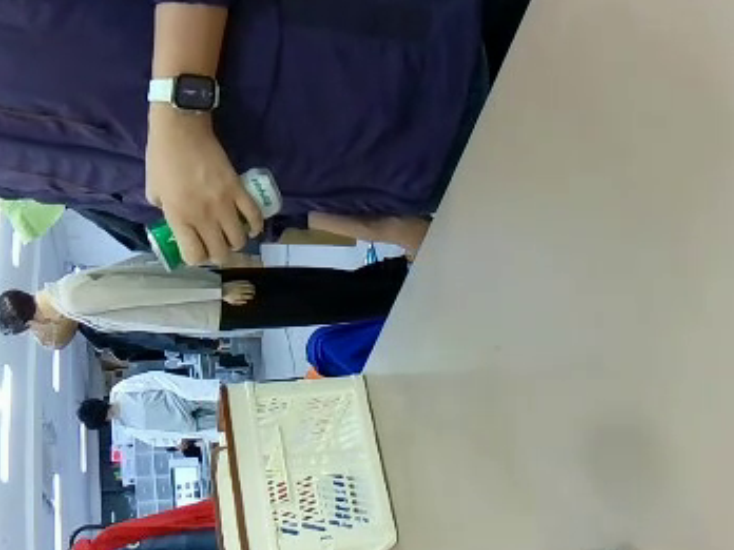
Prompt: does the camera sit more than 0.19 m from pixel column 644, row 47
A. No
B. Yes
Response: B

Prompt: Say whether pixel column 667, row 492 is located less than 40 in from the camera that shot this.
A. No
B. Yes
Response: B

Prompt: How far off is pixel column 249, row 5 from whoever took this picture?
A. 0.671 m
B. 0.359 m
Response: A

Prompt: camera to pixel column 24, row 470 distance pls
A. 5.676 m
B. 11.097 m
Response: A

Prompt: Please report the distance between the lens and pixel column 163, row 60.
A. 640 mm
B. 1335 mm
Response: A

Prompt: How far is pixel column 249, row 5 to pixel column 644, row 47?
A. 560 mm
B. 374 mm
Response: B

